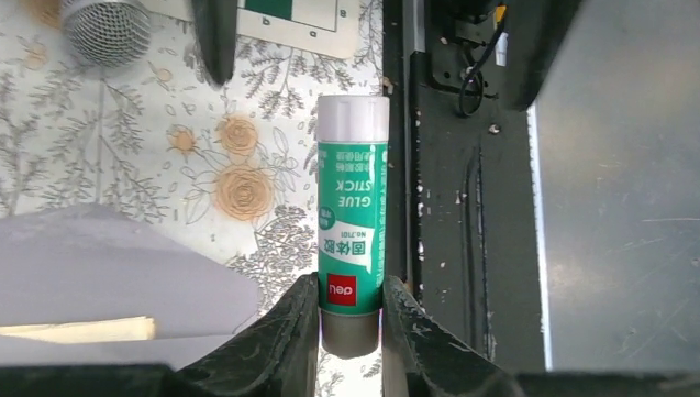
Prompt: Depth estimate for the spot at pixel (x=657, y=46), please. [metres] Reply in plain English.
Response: Looking through the camera, the spot at pixel (x=657, y=46) is about 0.550 m away.

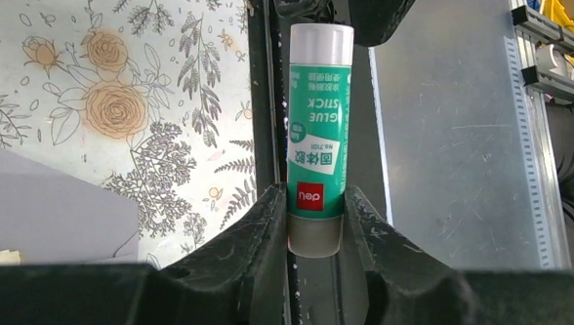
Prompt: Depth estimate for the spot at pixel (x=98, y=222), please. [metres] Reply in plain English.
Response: Looking through the camera, the spot at pixel (x=98, y=222) is about 0.279 m away.

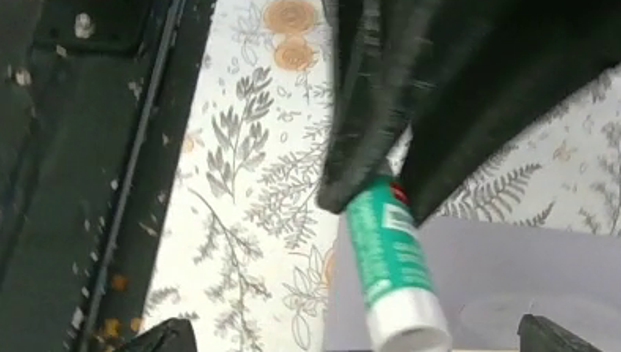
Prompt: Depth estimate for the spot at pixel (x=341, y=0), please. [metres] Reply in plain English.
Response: Looking through the camera, the spot at pixel (x=341, y=0) is about 0.210 m away.

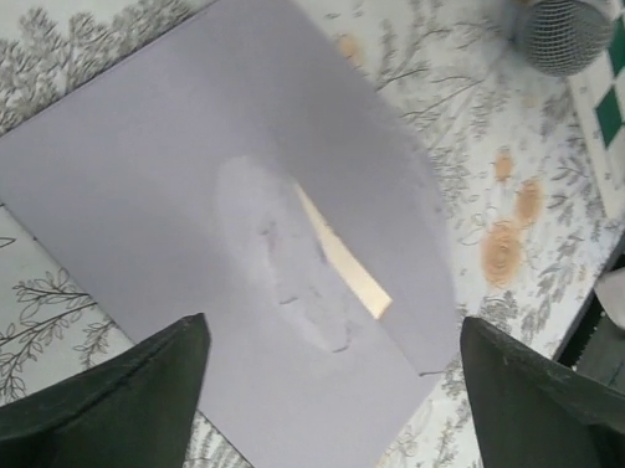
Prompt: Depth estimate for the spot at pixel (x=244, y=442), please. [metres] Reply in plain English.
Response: Looking through the camera, the spot at pixel (x=244, y=442) is about 0.223 m away.

